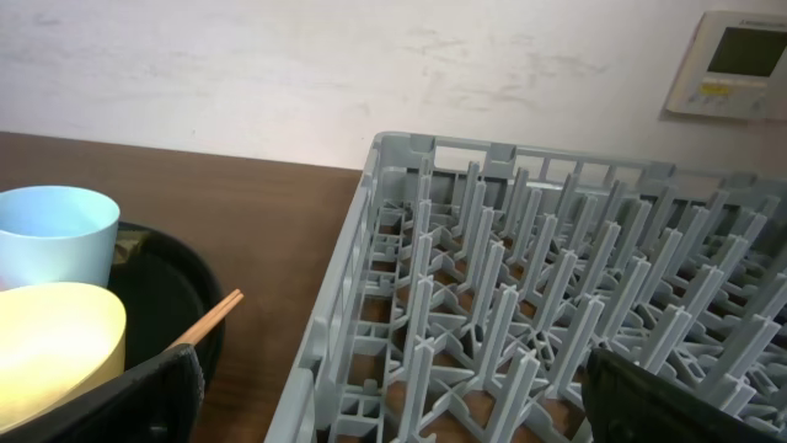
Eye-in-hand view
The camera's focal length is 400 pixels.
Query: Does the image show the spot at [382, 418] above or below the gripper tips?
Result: Below.
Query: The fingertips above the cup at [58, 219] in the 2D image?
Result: No.
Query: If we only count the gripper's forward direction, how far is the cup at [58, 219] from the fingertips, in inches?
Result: Approximately 8 in.
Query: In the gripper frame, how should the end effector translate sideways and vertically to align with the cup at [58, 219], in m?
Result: Left 0.26 m, down 0.05 m.
